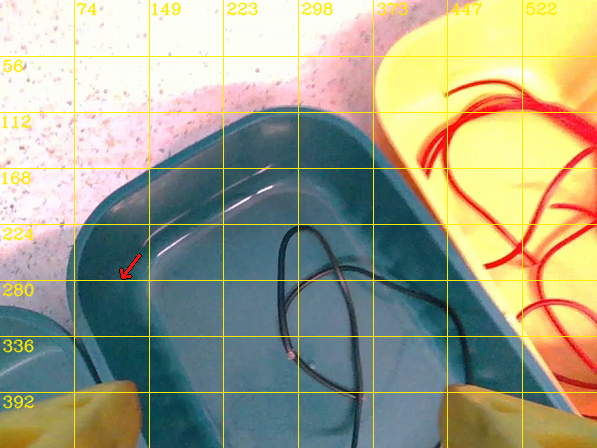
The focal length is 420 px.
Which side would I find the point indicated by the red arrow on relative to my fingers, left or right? Left.
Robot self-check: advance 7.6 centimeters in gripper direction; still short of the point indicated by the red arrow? Yep
